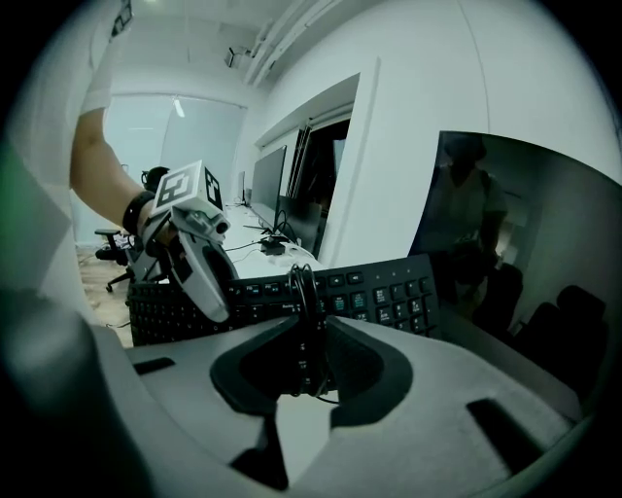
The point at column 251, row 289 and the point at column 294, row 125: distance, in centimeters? About 173.7 cm.
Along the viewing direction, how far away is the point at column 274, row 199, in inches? About 23.9 in.
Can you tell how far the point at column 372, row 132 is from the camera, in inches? About 20.1 in.
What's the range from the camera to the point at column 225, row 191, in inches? About 84.4 in.
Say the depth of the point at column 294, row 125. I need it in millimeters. About 1293 mm.
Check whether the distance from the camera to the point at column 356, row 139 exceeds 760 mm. No.
